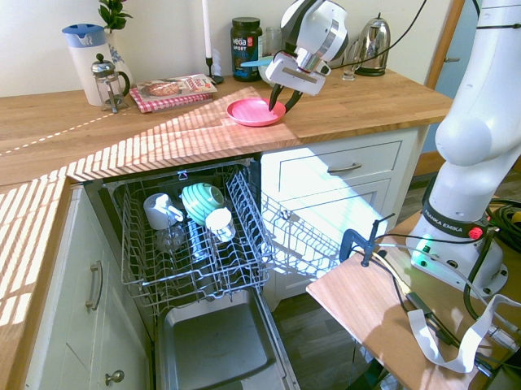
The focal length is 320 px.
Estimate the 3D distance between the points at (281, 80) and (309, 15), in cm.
22.1
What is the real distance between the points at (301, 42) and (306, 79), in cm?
18.3
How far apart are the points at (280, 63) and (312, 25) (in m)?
0.157
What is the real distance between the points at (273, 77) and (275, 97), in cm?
7.2
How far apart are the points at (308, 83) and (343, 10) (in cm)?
22.0
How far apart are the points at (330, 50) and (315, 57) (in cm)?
10.1
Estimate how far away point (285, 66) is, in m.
0.937
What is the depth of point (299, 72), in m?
0.970
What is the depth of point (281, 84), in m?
0.981
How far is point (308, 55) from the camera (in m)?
0.916
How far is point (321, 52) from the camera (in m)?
0.832
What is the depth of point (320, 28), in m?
0.792
